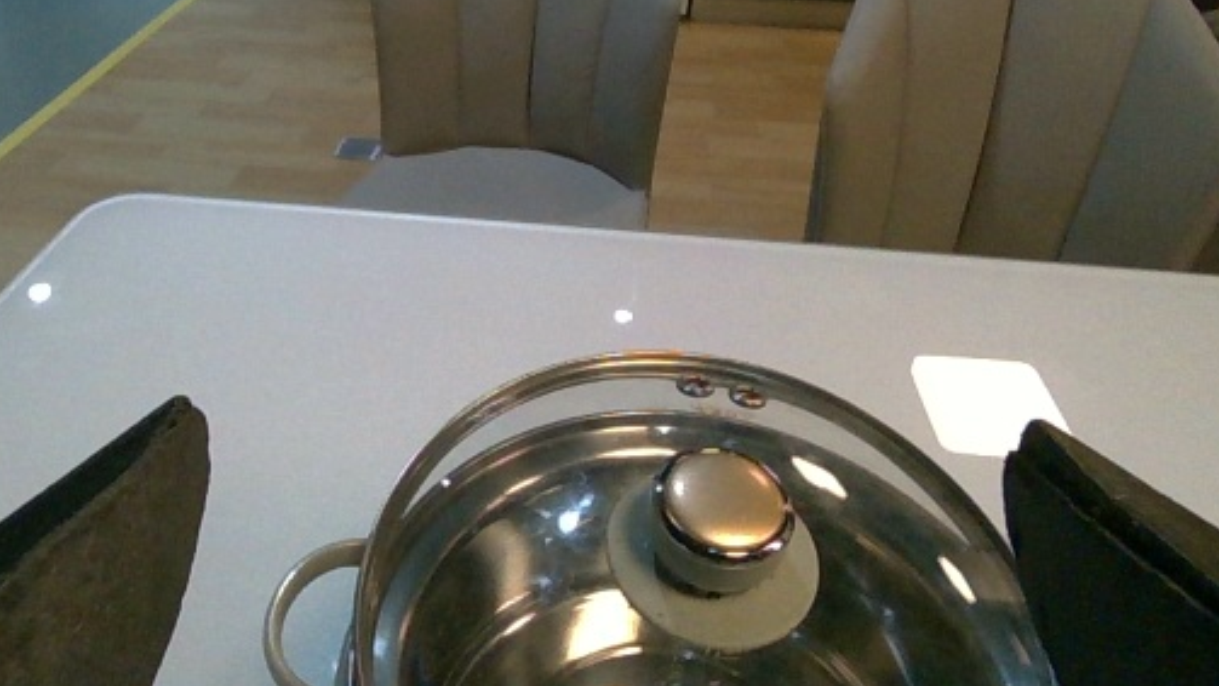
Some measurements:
Looking at the lid knob, how wide is it (cm)? A rough figure will do.
Answer:
4cm
Where along the depth axis is the lid knob, counting from the camera?
[a] 30cm
[b] 47cm
Answer:
[a] 30cm
